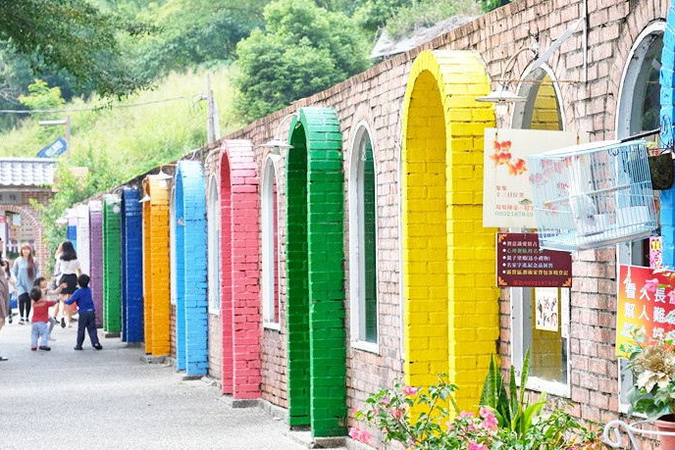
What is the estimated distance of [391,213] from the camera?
10.6 m

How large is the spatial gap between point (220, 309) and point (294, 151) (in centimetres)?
469

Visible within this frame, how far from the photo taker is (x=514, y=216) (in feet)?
25.1

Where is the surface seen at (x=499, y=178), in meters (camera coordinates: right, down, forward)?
(0.88, -0.25, 7.59)

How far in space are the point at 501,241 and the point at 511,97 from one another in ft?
2.67

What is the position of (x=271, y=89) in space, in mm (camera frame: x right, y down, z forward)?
(-2256, -4616, 47915)

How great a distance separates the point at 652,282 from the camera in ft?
18.3

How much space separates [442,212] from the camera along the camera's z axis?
9.69m

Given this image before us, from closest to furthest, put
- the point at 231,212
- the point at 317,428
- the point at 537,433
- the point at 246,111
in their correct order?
the point at 537,433 < the point at 317,428 < the point at 231,212 < the point at 246,111

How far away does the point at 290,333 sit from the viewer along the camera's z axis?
515 inches

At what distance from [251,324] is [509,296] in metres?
7.02

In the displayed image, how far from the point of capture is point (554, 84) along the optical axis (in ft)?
25.7

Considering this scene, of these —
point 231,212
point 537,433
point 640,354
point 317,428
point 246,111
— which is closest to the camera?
point 640,354

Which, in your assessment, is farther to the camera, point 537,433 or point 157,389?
point 157,389

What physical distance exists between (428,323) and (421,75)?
169 cm

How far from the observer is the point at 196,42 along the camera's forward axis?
2487 inches

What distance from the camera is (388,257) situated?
35.5ft

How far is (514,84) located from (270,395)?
727 centimetres

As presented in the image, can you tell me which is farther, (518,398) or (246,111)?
(246,111)

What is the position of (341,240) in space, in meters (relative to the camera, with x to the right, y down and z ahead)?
(0.04, 0.14, 12.27)

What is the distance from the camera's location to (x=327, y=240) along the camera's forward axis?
1222 centimetres

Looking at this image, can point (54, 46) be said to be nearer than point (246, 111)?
Yes

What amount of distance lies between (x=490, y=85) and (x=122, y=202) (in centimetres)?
1694
